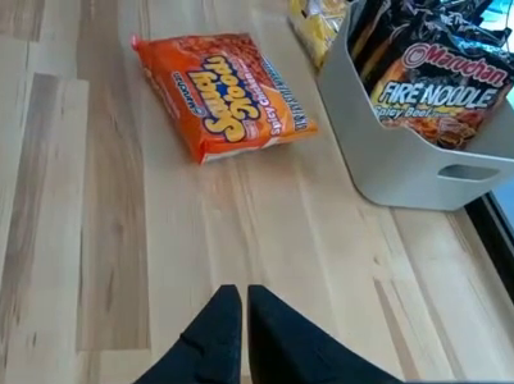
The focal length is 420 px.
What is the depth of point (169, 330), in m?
0.260
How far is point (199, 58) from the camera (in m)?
0.352
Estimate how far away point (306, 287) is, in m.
0.307
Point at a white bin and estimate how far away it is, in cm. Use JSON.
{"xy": [409, 173], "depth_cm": 33.6}
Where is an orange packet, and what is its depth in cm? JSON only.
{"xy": [232, 106], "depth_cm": 33.2}
